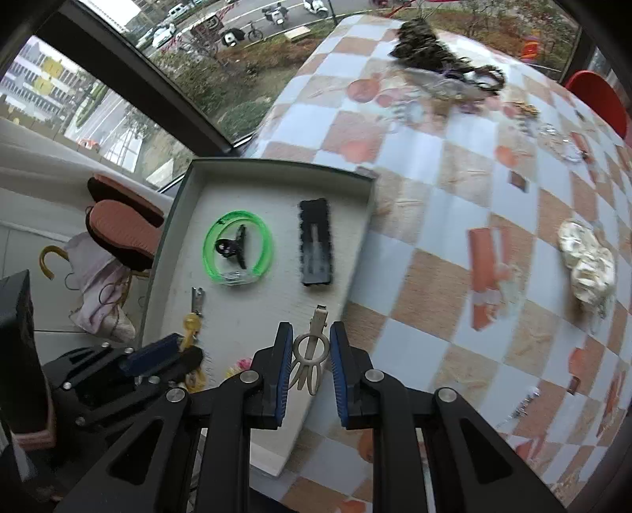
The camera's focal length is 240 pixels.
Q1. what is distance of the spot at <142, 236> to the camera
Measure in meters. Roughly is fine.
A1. Roughly 0.42 meters from the viewpoint.

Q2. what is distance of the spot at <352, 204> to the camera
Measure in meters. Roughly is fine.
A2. Roughly 0.22 meters from the viewpoint.

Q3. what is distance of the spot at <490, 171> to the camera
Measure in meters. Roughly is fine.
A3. Roughly 0.19 meters from the viewpoint.

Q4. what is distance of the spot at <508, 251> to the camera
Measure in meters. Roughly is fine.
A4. Roughly 0.18 meters from the viewpoint.

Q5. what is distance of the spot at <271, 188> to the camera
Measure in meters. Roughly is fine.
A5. Roughly 0.24 meters from the viewpoint.

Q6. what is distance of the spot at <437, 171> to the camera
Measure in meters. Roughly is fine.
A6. Roughly 0.21 meters from the viewpoint.

